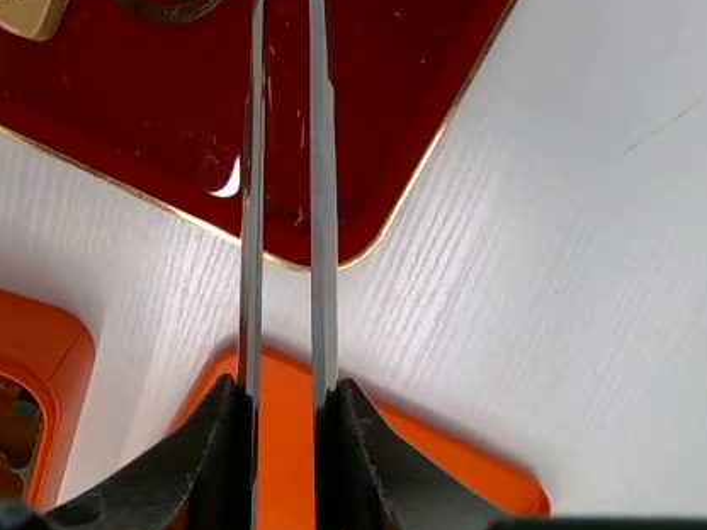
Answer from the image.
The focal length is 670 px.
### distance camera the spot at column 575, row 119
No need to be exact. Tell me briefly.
275mm, roughly.

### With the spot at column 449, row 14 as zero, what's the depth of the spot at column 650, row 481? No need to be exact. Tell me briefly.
The spot at column 650, row 481 is farther by 82mm.

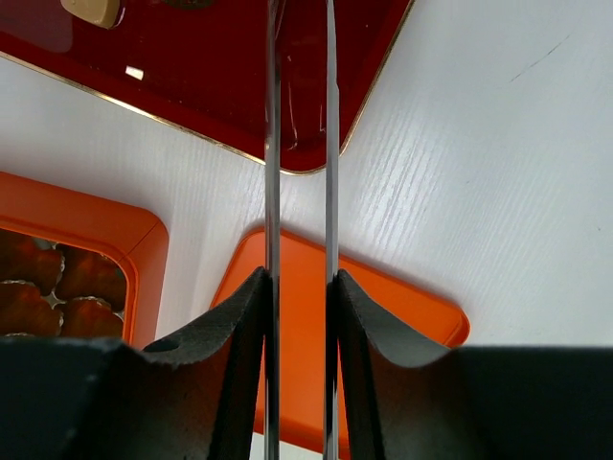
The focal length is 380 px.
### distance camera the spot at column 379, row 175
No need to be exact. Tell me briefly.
242mm, roughly.

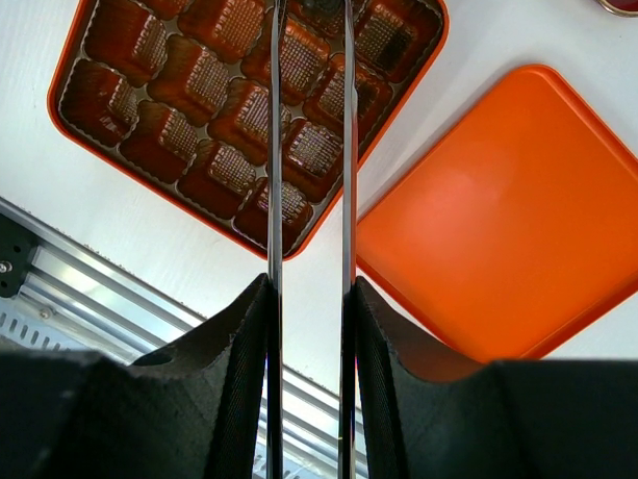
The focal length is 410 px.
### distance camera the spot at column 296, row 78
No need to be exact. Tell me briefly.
271mm, roughly.

